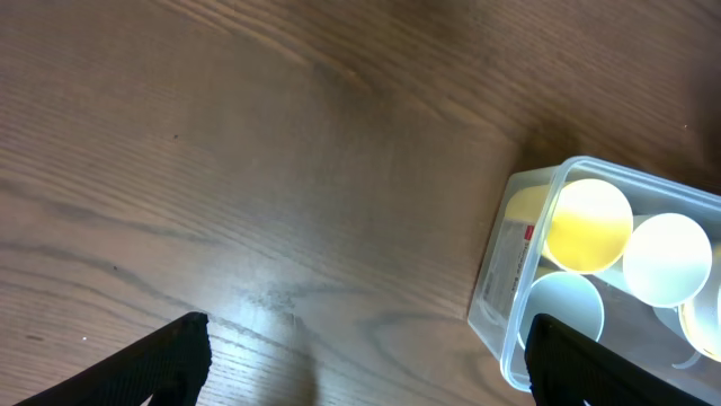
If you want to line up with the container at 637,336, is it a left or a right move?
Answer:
right
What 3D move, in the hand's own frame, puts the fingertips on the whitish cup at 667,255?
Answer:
right by 0.250 meters / down by 0.097 meters / forward by 0.178 meters
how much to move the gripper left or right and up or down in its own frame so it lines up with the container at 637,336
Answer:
right by 0.305 meters / down by 0.238 meters
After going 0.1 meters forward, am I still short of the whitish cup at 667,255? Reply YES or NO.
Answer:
YES
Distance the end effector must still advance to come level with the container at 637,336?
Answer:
0.227 meters
